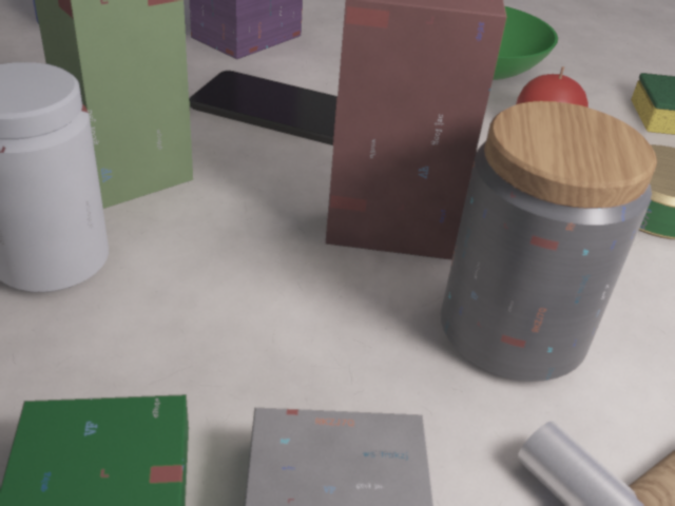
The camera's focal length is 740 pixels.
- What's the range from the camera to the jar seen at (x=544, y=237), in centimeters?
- About 35.4 cm.
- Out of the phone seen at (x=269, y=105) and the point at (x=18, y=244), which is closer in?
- The nearer one is the point at (x=18, y=244).
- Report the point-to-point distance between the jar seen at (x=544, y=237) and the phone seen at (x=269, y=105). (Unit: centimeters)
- About 34.5 cm.
